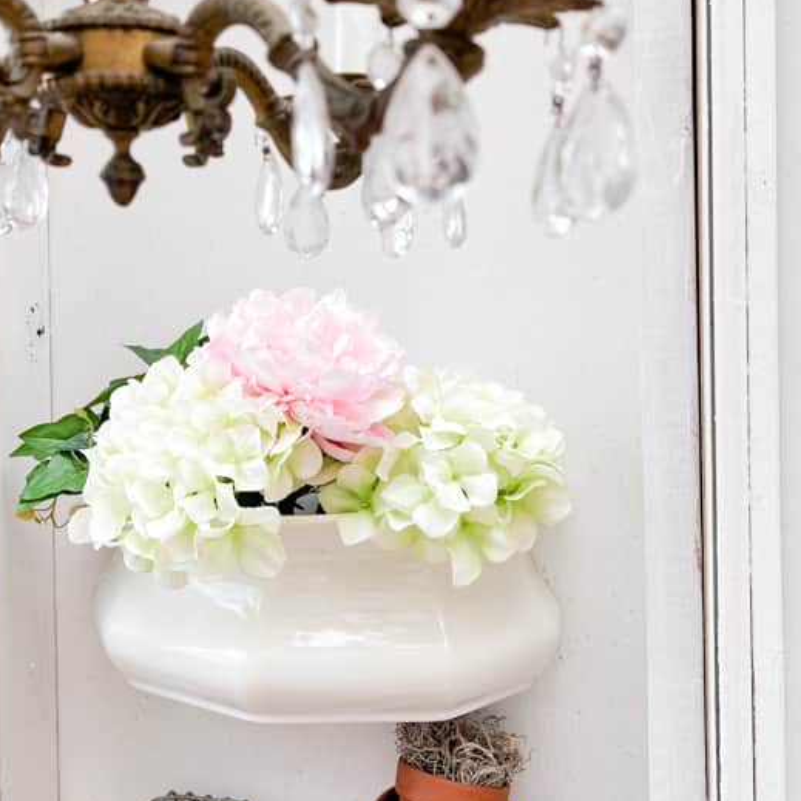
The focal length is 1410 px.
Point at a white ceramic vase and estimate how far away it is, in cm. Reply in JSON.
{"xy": [332, 633], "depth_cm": 85.5}
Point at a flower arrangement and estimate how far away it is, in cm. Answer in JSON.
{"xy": [297, 446], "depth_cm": 81.1}
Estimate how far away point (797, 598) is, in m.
0.72
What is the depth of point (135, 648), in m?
0.90
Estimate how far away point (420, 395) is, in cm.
84.4
